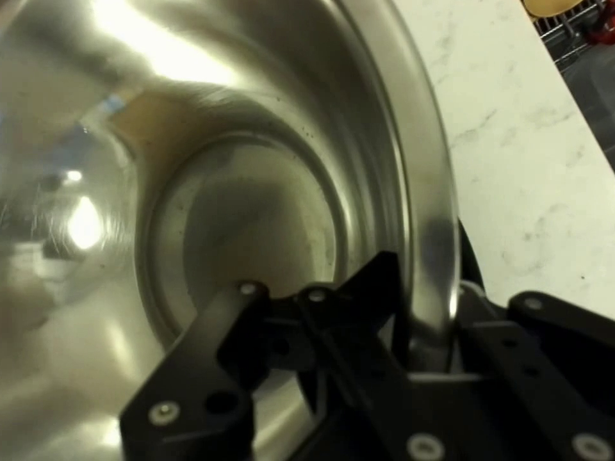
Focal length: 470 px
Input: checking depth order, the spot at pixel <73, 237> or the spot at pixel <491, 291> nearer the camera?
Output: the spot at pixel <73, 237>
Input: Compared with the spot at pixel <139, 257>, is the spot at pixel <558, 442> closer to the camera?
Output: yes
Input: In this picture, how far from the camera is the silver bowl near <59, 289>?
Output: 23.7 centimeters
